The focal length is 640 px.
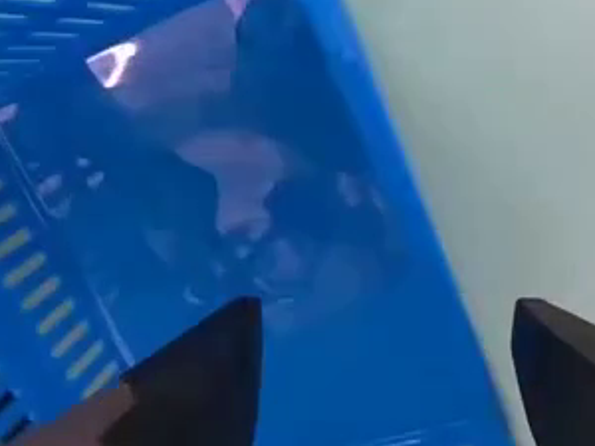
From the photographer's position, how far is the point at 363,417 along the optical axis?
0.160m

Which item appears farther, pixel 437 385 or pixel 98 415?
pixel 437 385

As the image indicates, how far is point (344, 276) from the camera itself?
144 millimetres

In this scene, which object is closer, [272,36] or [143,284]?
[272,36]

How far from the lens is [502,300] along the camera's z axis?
0.140m

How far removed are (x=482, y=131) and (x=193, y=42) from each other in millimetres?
60

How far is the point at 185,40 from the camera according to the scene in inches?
5.07

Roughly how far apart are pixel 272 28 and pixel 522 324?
72 mm

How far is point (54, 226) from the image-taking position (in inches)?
6.02

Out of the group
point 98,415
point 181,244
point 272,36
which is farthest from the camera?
point 181,244

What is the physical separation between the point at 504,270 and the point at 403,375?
0.117 ft

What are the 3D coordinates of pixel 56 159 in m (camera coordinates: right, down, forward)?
(-0.054, -0.014, 0.145)

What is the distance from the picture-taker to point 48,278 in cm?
15.1

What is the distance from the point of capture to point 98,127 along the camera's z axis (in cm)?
14.0

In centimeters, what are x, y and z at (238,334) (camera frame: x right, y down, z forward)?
(-0.8, 1.5, 9.0)

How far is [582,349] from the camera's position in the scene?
82 millimetres

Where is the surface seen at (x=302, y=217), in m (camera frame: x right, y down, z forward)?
(0.001, -0.001, 0.140)

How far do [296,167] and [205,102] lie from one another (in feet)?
0.076

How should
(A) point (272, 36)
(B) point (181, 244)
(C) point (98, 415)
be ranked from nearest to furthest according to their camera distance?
(C) point (98, 415), (A) point (272, 36), (B) point (181, 244)

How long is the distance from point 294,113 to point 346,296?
0.044m

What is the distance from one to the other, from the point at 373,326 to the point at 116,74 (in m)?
0.079

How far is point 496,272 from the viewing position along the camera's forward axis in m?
0.138
